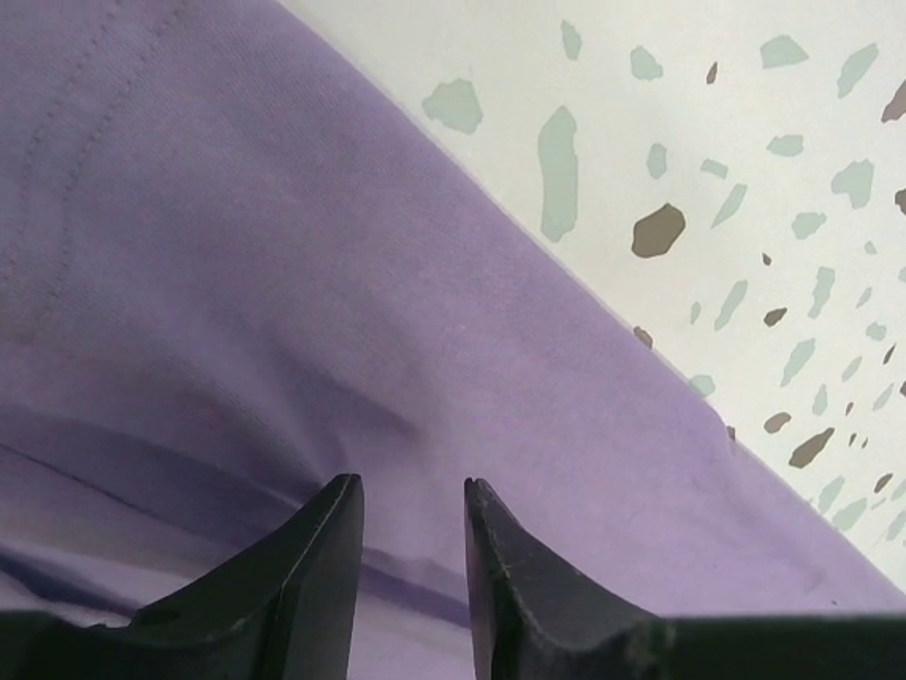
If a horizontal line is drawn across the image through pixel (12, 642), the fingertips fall above it.
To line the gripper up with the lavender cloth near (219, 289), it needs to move 39 mm to the left.
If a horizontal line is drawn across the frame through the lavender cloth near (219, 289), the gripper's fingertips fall below it.
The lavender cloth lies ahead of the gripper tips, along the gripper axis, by 20 mm.
